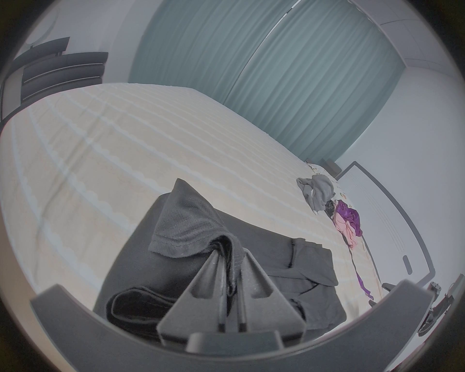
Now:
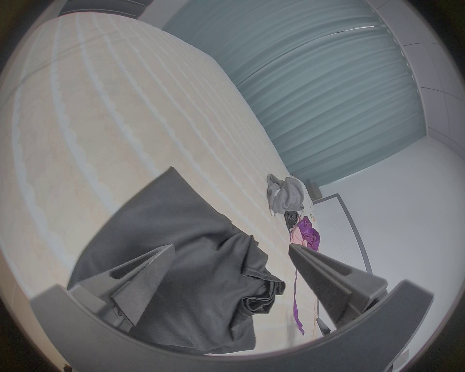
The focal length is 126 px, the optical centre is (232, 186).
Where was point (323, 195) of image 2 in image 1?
[342, 168]
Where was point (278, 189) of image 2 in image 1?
[312, 190]
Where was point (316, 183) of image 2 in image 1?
[331, 159]
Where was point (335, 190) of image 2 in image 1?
[350, 159]
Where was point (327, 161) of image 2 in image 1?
[333, 135]
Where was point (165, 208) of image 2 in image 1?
[272, 257]
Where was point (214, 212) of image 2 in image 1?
[292, 240]
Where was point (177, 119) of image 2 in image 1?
[228, 179]
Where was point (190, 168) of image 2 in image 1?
[262, 216]
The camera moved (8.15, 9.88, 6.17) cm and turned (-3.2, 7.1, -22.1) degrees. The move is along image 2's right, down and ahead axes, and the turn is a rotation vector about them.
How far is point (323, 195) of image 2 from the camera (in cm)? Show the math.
In image 1: (342, 168)
Lens distortion: too large to triangulate
Estimated depth ≈ 140.4 cm
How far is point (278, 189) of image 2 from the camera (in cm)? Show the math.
In image 1: (312, 190)
Lens distortion: too large to triangulate
Estimated depth ≈ 49.4 cm
